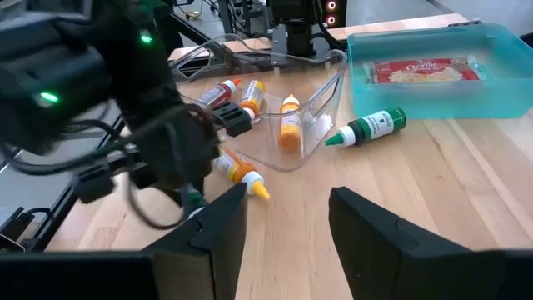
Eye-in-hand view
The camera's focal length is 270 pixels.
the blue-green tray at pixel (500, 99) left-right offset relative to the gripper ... Right 0.311 meters.
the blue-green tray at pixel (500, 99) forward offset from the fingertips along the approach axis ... 0.274 meters.
